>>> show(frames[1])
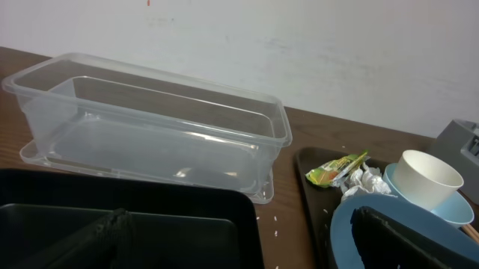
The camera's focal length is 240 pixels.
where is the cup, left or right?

right

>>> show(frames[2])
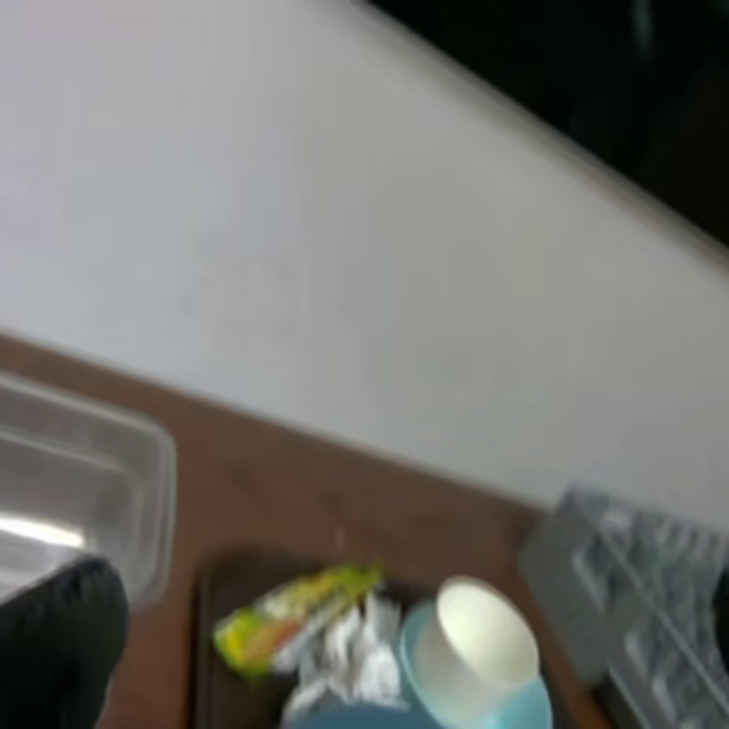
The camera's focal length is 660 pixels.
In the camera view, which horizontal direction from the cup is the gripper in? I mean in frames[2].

left

